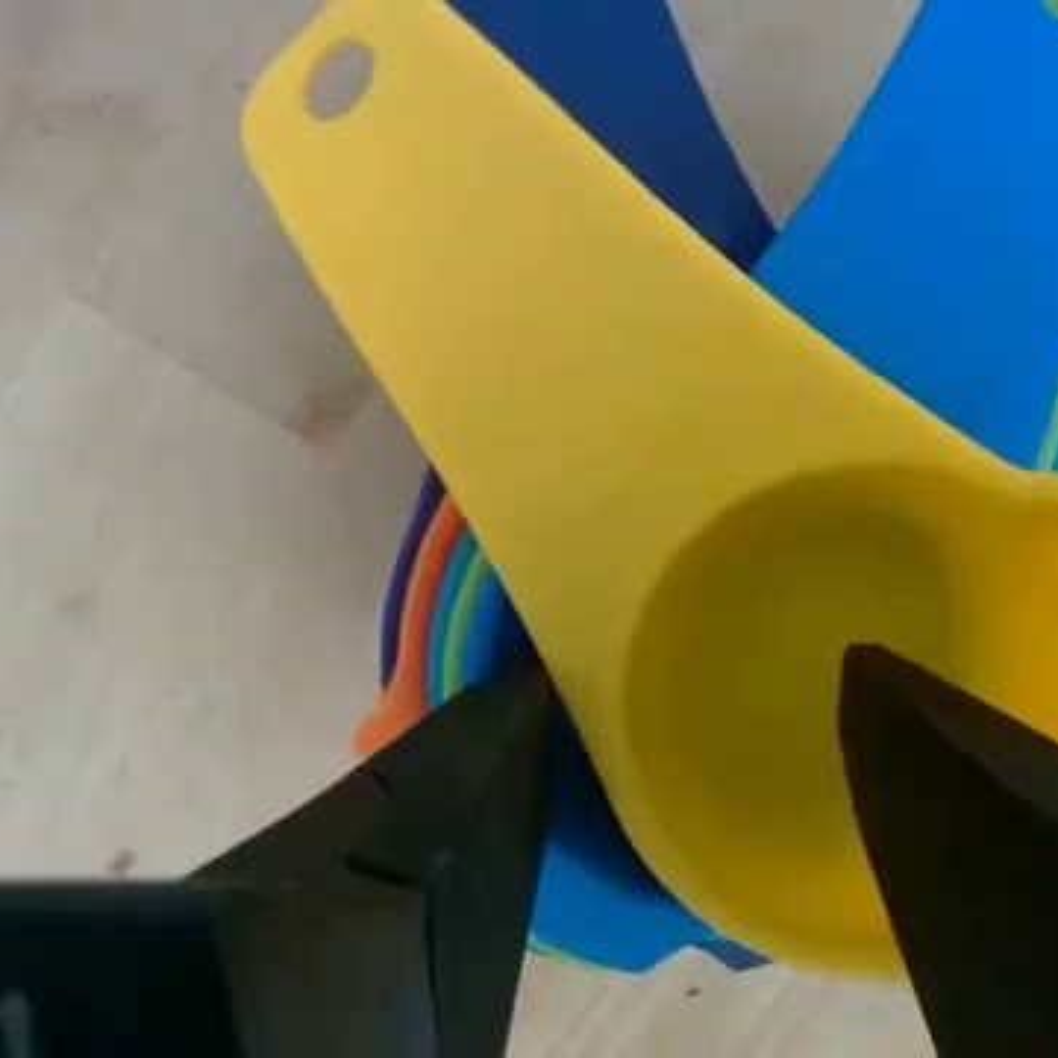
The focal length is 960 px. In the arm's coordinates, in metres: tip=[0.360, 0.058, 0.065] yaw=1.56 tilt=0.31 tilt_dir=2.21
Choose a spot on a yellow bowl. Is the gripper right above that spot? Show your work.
Yellow bowl: pixel (750, 706)
Spot straight below the gripper: (704, 704)
Error right in the picture ~ 0.004 m
Error up in the picture ~ 0.001 m
Picture right, in the arm's axes = (cos(yaw), sin(yaw)) = (cos(1.56), sin(1.56)) = (0.011, 1.000)
Picture up, in the arm's axes = (-sin(yaw), cos(yaw)) = (-1.000, 0.011)
Move = error right * picture right + error up * picture up = 0.004 * (0.011, 1.000) + 0.001 * (-1.000, 0.011) = (-0.001, 0.004) m
New position = tip + move = (0.360, 0.058) + (-0.001, 0.004) = (0.359, 0.062) m
Distance to move = sqrt((-0.001)**2 + 0.004**2) = 0.004 m
Lined up (within 0.02 m)? 0.004 < 0.02, so yes
